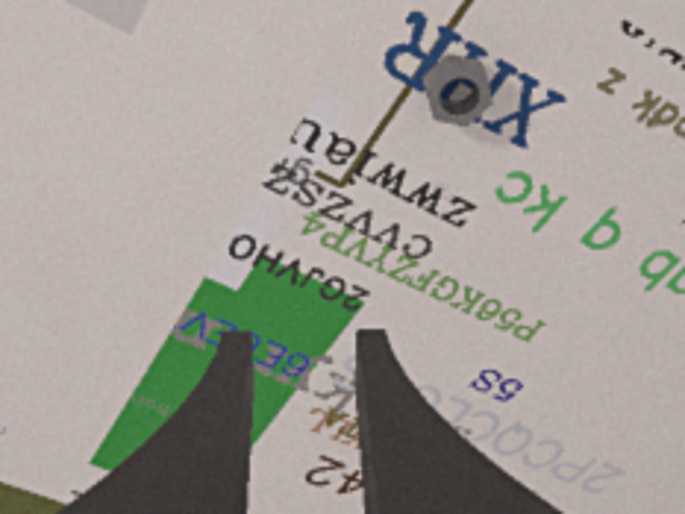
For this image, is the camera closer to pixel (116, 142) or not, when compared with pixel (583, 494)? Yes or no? Yes
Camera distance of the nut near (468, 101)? 0.243m
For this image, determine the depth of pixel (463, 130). 0.253m
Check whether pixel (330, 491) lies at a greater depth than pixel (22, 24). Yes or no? Yes
